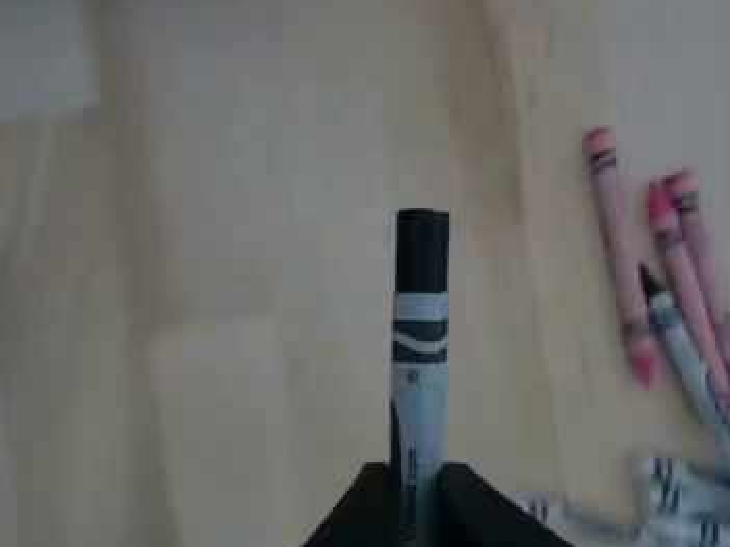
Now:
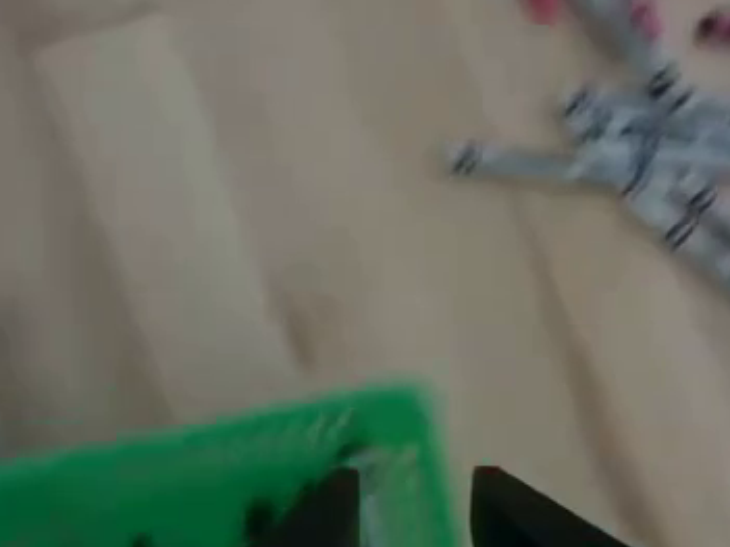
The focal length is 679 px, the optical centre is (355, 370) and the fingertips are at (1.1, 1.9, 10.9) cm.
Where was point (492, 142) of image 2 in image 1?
[559, 504]
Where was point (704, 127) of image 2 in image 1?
out of view
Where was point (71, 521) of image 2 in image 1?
out of view
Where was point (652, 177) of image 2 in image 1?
out of view
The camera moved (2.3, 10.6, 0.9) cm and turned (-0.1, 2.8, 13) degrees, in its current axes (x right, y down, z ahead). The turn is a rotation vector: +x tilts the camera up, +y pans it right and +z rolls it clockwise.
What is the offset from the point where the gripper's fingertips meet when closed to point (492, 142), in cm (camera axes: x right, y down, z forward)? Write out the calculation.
Same point in image 1: (559, 504)
Lens distortion: small
Corrected for the turn = (559, 504) rotated by (0.1, -2.8, -13) degrees = (548, 456)
Disparity in y = 456 - 142 = 314 px
Pixels from centre = 456 - 370 = 86 px
Depth = (focal length × move down - pixels from centre × move ahead) / disparity = (679 × 10.6 - 86 × 0.9) / 314 = (7197.4 - 77.4) / 314 = 7120 / 314 = 22.7 cm
Right of the camera = (x - centre x) × depth / focal length = (492 - 355) × 22.7 / 679 = 4.6 cm
Down from the camera = (y - centre y) × depth / focal length = (142 - 370) × 22.7 / 679 = -7.6 cm
From the fingertips = (right, down, depth) - fingertips = (4.6, -7.6, 22.7) - (1.1, 1.9, 10.9) = (3.5, -9.5, 11.8) cm
If I closed now, would that point be between the fingertips? no
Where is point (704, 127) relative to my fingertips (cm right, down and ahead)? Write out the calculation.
Same point in image 1: out of view, so can't triangulate
Estimated depth ≈ 23.5 cm
Right of the camera ≈ 12.2 cm
Down from the camera ≈ -8.5 cm
From the fingertips = (right, down, depth) - fingertips = (12.2, -8.5, 23.5) - (1.1, 1.9, 10.9) = (11.1, -10.4, 12.6) cm
If I closed now, would that point be between the fingertips? no
